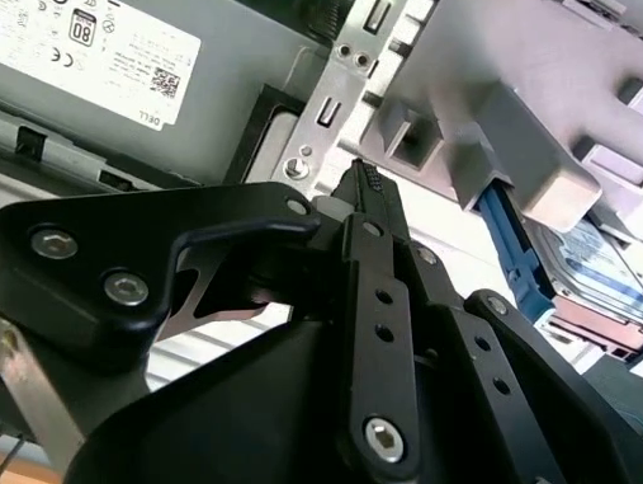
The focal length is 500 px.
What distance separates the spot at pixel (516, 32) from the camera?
about 317 millimeters
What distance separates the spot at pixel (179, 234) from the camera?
about 90 millimeters
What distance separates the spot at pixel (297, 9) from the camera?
about 213 millimeters
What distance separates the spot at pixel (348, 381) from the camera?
about 71 millimeters
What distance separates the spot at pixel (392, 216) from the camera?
about 137 millimeters
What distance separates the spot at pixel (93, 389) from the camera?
about 71 millimeters
